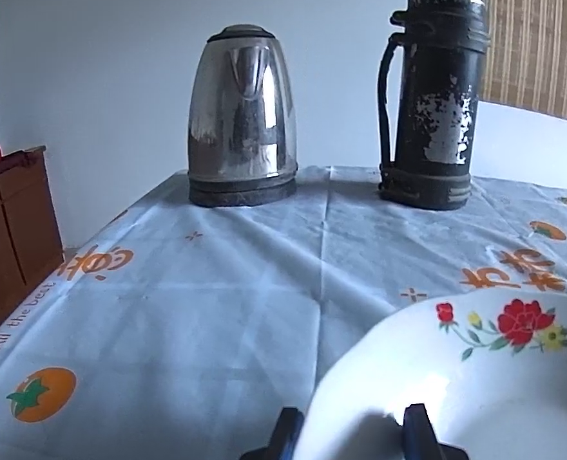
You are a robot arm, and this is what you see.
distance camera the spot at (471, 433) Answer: 4.7 inches
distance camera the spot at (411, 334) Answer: 5.3 inches
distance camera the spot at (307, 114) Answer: 68.6 inches
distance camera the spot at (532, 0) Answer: 53.7 inches
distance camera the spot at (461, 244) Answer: 15.5 inches
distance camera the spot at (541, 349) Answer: 5.3 inches
